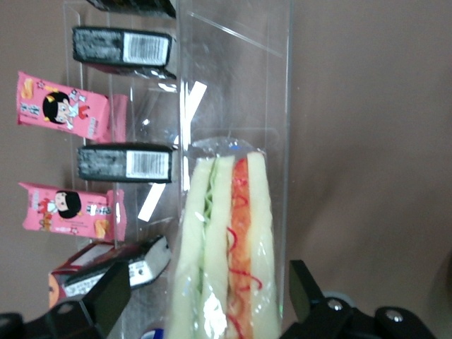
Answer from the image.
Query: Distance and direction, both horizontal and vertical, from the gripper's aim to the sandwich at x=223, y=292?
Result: Right: 0.3 inches; down: 0.1 inches
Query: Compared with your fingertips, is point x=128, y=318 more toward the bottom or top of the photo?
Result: Bottom
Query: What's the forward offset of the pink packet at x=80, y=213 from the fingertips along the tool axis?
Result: 5.5 inches
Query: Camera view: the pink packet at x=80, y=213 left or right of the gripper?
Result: Left
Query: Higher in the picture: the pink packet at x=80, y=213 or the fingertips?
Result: The pink packet at x=80, y=213
